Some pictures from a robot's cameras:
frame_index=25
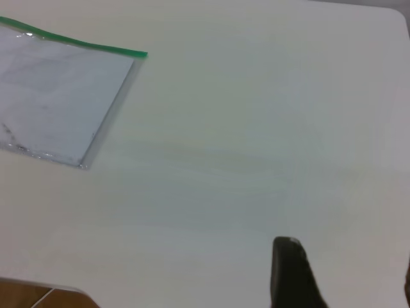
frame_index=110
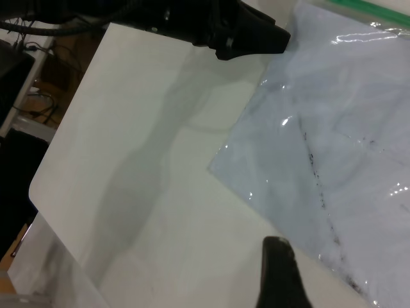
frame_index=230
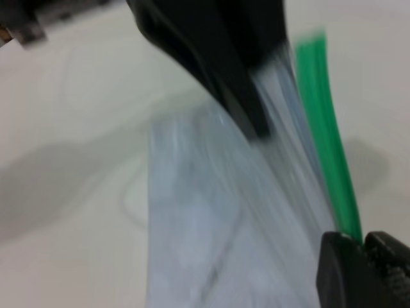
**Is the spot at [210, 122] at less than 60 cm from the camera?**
yep

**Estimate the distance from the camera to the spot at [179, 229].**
30.1 cm

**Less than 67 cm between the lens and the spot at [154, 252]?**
yep

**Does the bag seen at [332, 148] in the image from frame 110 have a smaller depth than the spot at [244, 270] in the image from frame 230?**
nope

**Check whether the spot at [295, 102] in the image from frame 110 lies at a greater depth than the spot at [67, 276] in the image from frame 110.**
nope

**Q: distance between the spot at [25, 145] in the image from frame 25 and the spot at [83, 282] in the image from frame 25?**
20.8 cm

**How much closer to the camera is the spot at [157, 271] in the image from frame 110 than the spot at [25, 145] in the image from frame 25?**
9.7 cm

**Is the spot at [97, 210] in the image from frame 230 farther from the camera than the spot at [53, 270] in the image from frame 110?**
nope

